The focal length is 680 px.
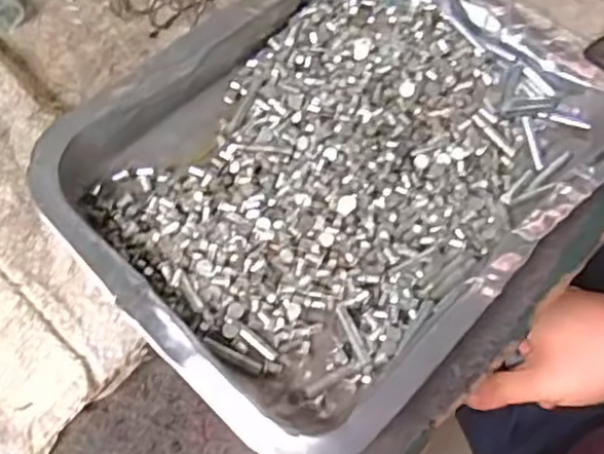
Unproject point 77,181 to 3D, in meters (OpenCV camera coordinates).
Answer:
(-0.102, -0.021, 0.303)

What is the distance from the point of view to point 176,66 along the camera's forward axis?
31.6 centimetres

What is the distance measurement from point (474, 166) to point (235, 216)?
118 mm

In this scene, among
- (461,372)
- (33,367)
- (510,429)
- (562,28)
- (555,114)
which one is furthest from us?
(510,429)

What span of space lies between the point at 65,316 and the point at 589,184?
24.6cm

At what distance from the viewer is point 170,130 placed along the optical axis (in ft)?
1.076

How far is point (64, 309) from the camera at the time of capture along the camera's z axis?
0.944 ft

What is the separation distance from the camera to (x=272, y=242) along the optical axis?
300 millimetres

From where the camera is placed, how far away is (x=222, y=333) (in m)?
0.282

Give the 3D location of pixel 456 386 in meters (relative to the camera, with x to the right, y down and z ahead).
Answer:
(0.066, 0.069, 0.300)

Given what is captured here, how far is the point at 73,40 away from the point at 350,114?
0.152 metres

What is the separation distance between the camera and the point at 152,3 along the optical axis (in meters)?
0.360

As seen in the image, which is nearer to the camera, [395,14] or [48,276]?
[48,276]

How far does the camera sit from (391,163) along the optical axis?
13.03 inches

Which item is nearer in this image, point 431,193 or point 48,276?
point 48,276

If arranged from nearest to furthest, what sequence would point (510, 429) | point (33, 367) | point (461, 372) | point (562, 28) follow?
point (33, 367) → point (461, 372) → point (562, 28) → point (510, 429)

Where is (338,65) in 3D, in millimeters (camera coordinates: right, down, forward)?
(18, -82, 351)

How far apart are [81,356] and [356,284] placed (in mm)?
123

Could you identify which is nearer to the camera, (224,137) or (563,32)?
(224,137)

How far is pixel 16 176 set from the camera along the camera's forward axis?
312 millimetres

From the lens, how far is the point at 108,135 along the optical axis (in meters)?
0.300

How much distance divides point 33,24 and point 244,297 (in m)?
0.197

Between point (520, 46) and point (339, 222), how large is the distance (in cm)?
14.5
